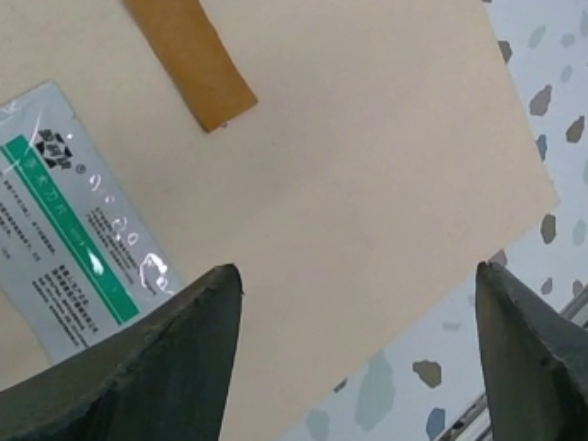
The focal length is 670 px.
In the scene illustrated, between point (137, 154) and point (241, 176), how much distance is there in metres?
0.039

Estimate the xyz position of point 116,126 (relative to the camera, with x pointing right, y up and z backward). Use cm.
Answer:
(-6.1, 3.3, -24.0)

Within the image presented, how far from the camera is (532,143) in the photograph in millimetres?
329

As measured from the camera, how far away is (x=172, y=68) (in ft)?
0.804

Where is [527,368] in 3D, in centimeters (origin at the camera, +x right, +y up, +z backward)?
(3.4, -2.2, -9.6)

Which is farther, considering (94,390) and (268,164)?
(268,164)

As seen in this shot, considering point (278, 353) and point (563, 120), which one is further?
point (563, 120)

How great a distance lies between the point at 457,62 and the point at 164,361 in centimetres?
24.3

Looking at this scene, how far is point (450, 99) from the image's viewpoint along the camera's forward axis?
30.3 centimetres

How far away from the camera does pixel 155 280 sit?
0.819 ft

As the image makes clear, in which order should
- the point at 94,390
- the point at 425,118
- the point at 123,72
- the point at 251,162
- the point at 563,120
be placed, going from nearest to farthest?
the point at 94,390 < the point at 123,72 < the point at 251,162 < the point at 425,118 < the point at 563,120

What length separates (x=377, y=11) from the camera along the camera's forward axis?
28.1cm

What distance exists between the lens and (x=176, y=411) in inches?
4.18

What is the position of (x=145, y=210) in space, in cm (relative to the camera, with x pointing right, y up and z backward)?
(-5.2, 0.4, -24.7)

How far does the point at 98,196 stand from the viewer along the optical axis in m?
0.238

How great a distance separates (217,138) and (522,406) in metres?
0.178

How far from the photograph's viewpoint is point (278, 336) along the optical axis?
10.80 inches

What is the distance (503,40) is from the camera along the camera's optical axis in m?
0.318

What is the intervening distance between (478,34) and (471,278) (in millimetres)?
119

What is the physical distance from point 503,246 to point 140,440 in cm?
26.5

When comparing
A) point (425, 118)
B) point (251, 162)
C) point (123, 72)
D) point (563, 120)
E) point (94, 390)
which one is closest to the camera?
point (94, 390)

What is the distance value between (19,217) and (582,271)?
0.279m
